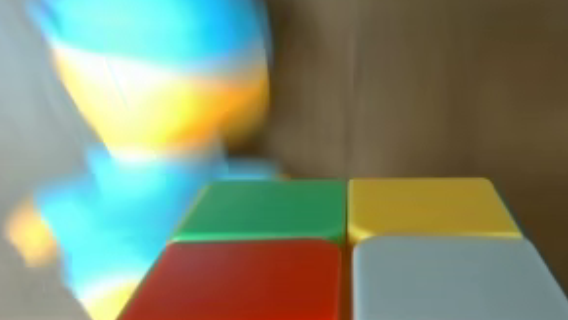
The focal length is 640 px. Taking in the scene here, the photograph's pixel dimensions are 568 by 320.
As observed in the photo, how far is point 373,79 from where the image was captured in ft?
0.583

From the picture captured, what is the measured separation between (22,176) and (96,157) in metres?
0.023

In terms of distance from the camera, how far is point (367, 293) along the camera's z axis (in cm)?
7.1

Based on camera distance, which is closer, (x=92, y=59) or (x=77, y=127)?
(x=92, y=59)

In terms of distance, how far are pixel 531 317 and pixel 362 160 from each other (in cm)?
11.9

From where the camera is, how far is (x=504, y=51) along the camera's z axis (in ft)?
0.567

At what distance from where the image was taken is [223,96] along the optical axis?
0.156 meters

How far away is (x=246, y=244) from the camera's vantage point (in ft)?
0.277

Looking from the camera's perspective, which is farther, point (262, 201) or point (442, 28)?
point (442, 28)

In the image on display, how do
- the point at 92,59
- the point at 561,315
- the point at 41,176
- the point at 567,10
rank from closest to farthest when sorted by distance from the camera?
the point at 561,315
the point at 92,59
the point at 567,10
the point at 41,176

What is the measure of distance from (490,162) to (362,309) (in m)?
0.122

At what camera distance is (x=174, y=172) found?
0.503ft

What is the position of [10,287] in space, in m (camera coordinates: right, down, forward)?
(-0.082, 0.039, 0.198)

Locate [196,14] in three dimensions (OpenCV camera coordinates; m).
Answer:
(-0.019, -0.032, 0.145)

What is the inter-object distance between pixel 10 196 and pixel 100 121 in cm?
5.8

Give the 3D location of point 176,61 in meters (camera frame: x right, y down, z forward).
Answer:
(-0.023, -0.021, 0.146)

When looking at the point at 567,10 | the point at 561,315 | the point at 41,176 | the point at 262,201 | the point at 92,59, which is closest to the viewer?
the point at 561,315

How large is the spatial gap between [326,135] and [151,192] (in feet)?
0.178

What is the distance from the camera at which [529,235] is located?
0.586ft

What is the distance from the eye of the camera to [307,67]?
7.06 inches

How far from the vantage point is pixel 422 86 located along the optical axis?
0.177m

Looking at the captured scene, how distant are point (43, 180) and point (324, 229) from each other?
0.128 metres

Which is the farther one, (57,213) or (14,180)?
(14,180)
